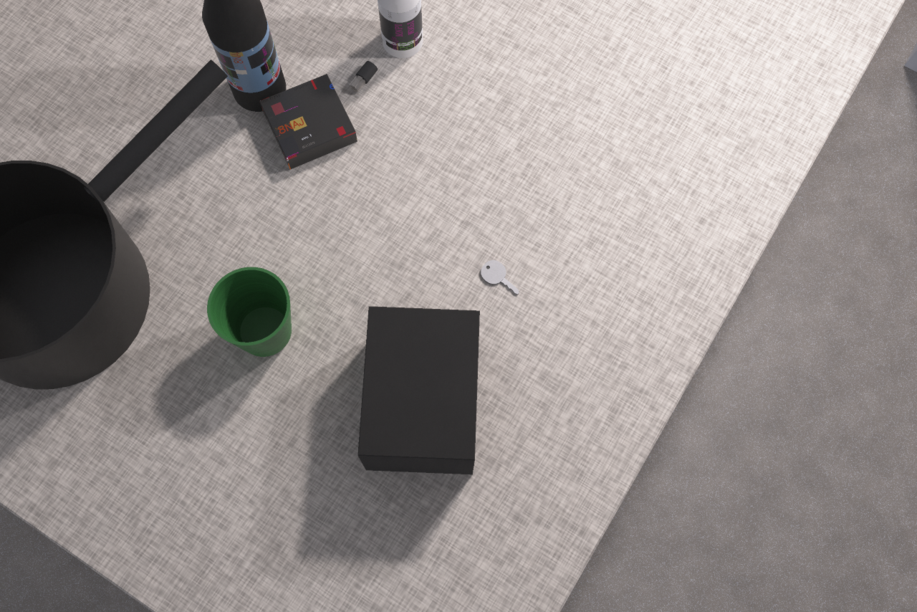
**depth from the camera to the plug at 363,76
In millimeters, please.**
around 1046 millimetres

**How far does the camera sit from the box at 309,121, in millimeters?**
around 1013 millimetres

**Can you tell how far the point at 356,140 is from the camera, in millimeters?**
around 1030 millimetres

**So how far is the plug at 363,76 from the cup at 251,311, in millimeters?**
around 293 millimetres

